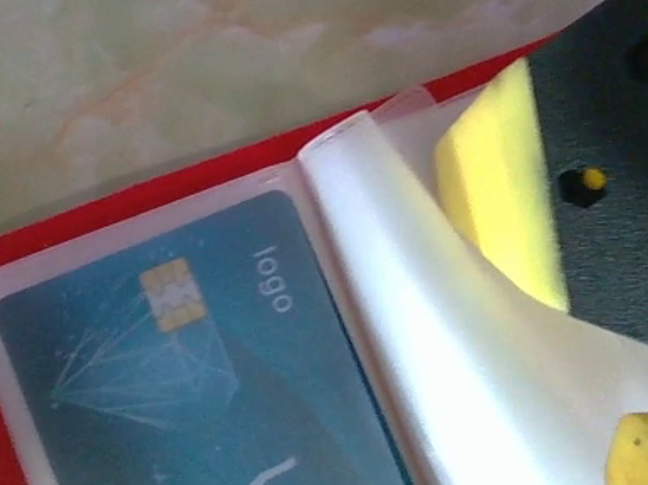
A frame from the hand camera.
From where the picture was taken, the stowed card at 188,418 is about 12cm away.
Judging by eye, the spot at 586,93 is 9cm from the camera.
The spot at 423,470 is at a depth of 13cm.
Measured point to point, the spot at 375,93 and the stowed card at 188,418 are 7cm apart.
